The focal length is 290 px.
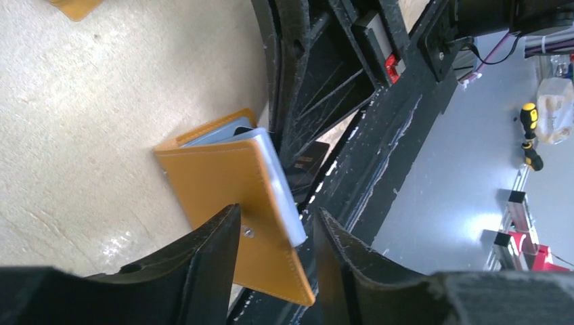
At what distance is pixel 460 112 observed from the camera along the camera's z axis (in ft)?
1.451

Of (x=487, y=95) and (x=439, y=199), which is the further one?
(x=487, y=95)

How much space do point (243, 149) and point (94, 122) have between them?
9.1 centimetres

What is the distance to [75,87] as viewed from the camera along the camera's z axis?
0.152 metres

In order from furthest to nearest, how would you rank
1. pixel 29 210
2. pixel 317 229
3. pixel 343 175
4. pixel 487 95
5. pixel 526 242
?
pixel 526 242, pixel 487 95, pixel 343 175, pixel 29 210, pixel 317 229

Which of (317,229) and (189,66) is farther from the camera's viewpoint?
(189,66)

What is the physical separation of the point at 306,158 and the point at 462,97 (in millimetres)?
362

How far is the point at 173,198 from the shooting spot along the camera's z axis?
191 millimetres

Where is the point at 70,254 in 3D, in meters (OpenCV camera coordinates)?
(-0.122, 0.049, 0.158)

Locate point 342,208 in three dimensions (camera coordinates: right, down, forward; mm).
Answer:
(52, 44, 294)

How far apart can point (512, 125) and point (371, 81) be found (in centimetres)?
61.4

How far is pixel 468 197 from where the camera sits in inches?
19.66

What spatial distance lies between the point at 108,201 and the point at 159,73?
82mm

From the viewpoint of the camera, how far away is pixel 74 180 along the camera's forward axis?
0.513 feet

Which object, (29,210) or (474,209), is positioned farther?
(474,209)

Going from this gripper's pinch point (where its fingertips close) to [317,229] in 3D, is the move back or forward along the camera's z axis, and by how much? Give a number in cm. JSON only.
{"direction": "back", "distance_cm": 2.3}

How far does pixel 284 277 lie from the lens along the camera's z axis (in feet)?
0.524

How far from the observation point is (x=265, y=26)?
0.159 meters

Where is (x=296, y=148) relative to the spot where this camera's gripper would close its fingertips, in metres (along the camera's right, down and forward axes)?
(0.011, -0.035, 0.040)

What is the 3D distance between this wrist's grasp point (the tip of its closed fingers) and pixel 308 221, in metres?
0.124

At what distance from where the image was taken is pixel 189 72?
0.620 ft

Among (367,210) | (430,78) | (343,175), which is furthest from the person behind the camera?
(430,78)

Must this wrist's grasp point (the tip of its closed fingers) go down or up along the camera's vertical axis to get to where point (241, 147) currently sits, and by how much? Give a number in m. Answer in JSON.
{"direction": "up", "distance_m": 0.032}

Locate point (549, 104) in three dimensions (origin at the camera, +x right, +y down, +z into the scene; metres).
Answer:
(0.606, -0.142, 0.677)

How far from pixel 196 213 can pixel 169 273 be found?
0.397ft

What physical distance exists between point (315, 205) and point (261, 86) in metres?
0.118

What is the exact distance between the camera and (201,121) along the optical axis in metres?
0.197
